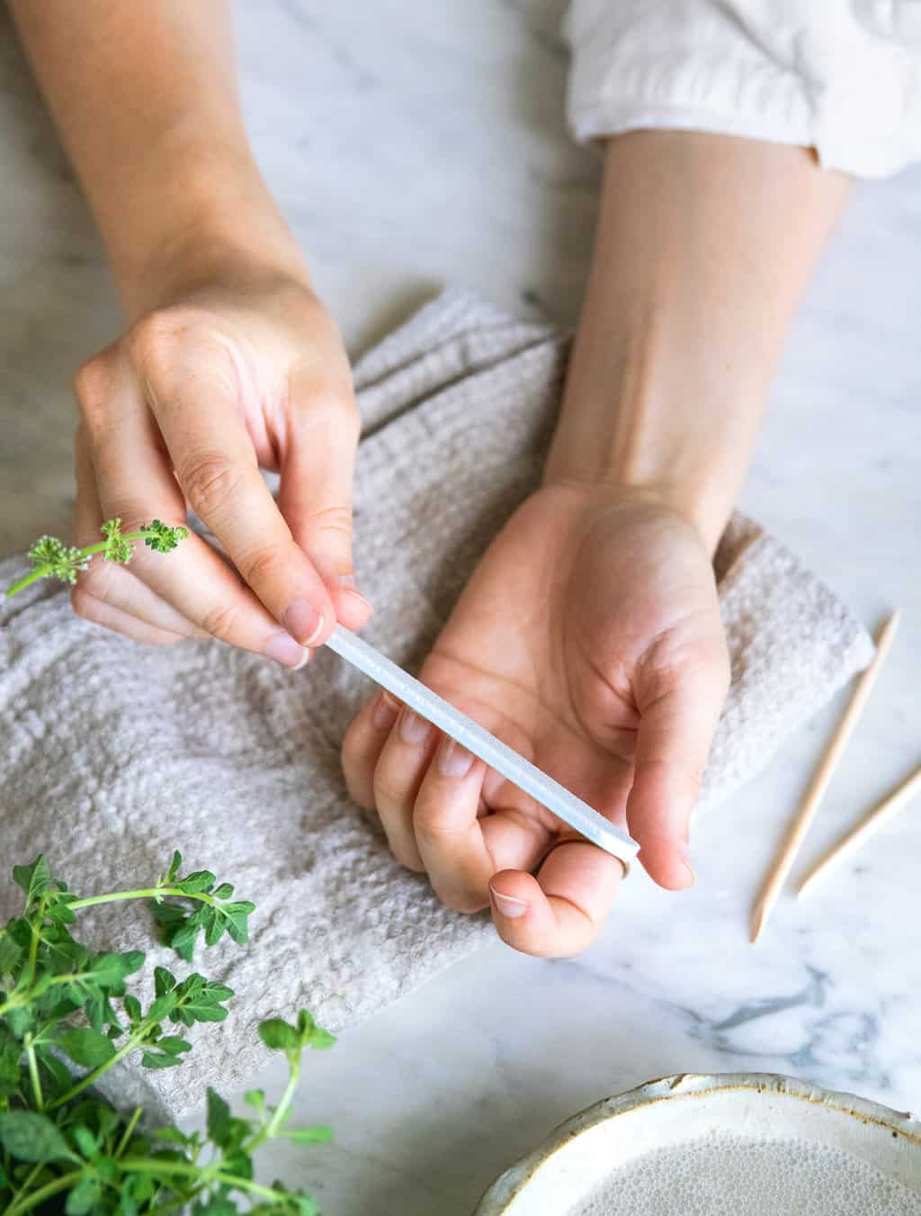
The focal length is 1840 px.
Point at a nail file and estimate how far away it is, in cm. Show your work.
Pixel: (484, 744)
Endpoints: (333, 633), (634, 856)
Apparent size = sqrt((634 - 333)^2 + (856 - 633)^2) = 375 px
Actual size ≈ 10.6 cm
Depth = focal length * actual size / apparent size = 1840 * 10.6 / 375 = 52.0 cm
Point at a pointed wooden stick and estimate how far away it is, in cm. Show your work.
Pixel: (817, 787)
Endpoints: (751, 938), (897, 612)
Apparent size = sqrt((897 - 751)^2 + (938 - 612)^2) = 357 px
Actual size ≈ 11.6 cm
Depth = focal length * actual size / apparent size = 1840 * 11.6 / 357 = 59.8 cm
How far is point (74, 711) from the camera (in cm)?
57.3
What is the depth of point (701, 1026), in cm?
56.0
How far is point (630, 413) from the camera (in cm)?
64.6
